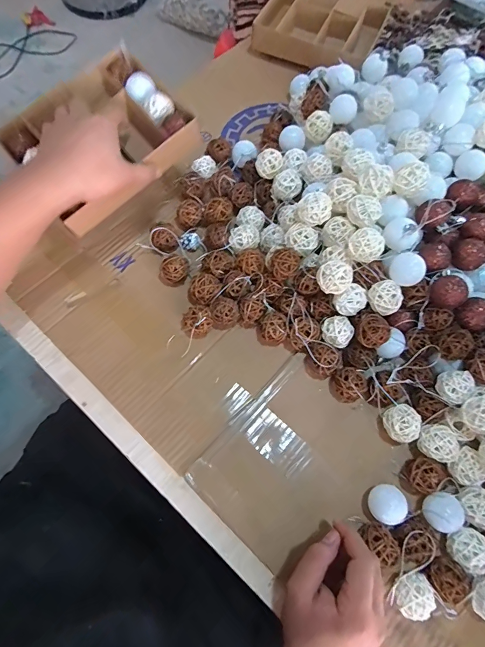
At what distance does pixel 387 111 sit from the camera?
0.506m

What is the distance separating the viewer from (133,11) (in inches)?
72.03

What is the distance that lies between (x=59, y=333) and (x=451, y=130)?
1.920ft

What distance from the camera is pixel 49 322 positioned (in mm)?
466

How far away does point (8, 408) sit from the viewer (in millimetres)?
1177

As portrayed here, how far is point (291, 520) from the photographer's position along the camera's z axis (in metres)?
0.398

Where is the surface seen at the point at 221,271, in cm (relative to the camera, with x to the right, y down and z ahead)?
(-2.7, -6.8, 47.2)

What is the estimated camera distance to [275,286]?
46.3 centimetres

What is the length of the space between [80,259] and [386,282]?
1.318ft

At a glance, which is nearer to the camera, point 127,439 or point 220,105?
point 127,439

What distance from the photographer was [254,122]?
608 mm

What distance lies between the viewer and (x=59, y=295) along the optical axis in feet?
1.574

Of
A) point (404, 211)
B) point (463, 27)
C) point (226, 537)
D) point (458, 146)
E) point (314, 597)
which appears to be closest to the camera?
point (314, 597)

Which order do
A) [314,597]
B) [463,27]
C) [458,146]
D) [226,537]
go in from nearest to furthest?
1. [314,597]
2. [226,537]
3. [458,146]
4. [463,27]

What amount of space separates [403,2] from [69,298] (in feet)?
2.842

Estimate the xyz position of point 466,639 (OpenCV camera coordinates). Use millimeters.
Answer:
(226, 318, 364)

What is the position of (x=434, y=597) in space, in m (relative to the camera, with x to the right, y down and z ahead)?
(0.186, 0.264, 0.349)

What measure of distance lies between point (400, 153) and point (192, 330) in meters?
0.353

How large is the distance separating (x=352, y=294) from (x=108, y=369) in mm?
313

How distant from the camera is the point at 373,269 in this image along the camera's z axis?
0.432 m

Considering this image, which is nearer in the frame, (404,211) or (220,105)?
(404,211)

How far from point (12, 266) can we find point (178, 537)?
0.367 meters

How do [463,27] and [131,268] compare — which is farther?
[463,27]
